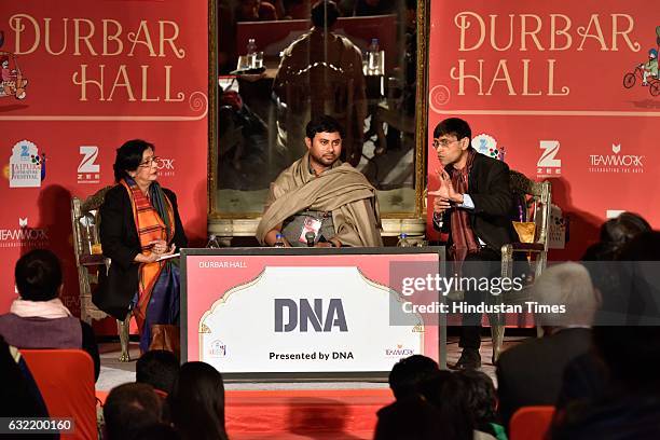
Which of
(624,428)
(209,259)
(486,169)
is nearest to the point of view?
(624,428)

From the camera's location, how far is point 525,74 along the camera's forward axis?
41.5 feet

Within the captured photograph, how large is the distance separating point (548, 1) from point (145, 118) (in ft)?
9.61

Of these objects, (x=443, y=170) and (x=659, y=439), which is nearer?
(x=659, y=439)

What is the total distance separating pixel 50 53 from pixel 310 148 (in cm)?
299

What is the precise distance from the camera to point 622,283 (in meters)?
4.53

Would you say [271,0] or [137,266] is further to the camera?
[271,0]

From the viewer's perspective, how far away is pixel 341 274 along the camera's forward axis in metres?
8.72

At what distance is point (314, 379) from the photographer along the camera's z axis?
873cm

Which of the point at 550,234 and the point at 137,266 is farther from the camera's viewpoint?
the point at 550,234

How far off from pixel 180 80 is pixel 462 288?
130 inches

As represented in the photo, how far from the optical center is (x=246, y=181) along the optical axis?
13239 mm

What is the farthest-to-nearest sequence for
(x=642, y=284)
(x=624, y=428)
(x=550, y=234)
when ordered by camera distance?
(x=550, y=234) → (x=642, y=284) → (x=624, y=428)

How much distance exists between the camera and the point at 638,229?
6496 mm

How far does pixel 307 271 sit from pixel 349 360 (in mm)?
482

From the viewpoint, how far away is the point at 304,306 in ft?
28.5

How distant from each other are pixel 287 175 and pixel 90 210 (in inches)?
65.2

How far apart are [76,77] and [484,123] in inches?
113

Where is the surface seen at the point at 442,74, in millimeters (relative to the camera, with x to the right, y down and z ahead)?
(788, -1014, 12684)

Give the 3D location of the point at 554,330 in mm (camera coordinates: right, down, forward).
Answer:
(605, 297, 4882)

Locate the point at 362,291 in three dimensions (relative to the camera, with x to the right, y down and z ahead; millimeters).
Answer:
(158, 345, 8730)

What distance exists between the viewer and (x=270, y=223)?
10.1m

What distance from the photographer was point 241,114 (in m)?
13.3
